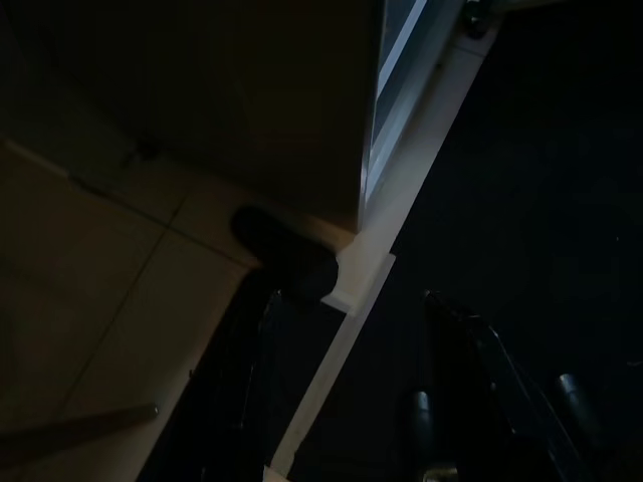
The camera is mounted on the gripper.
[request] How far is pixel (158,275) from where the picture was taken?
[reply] ~0.608 meters
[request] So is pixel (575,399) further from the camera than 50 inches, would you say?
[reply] No
